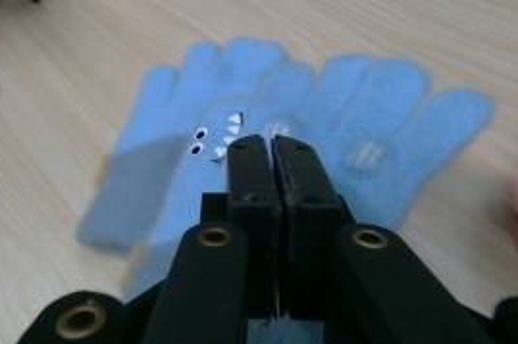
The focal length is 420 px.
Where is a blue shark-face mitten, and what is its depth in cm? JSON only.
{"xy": [220, 73], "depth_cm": 22.4}
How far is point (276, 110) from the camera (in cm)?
20.1
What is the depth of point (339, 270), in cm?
6.8
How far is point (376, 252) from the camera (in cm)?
6.7
